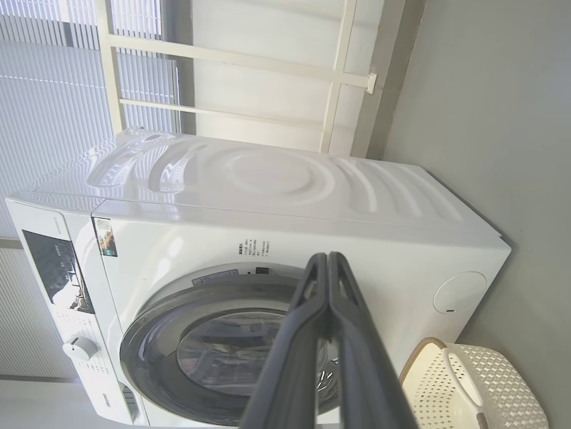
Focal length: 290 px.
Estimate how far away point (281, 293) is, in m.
0.425
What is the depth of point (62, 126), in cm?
102.3
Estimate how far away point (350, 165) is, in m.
0.698
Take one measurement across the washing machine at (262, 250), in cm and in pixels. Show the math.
Physical span ≈ 81.3 cm
Opposite edges: (54, 321), (446, 188)
Apparent span = √((446 - 54)² + (321 - 188)²) = 414 px
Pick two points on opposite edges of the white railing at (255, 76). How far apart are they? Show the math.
Physical span ≈ 89.9 cm
Opposite edges: (104, 76), (376, 76)
Apparent span = 376 - 104 = 272 px
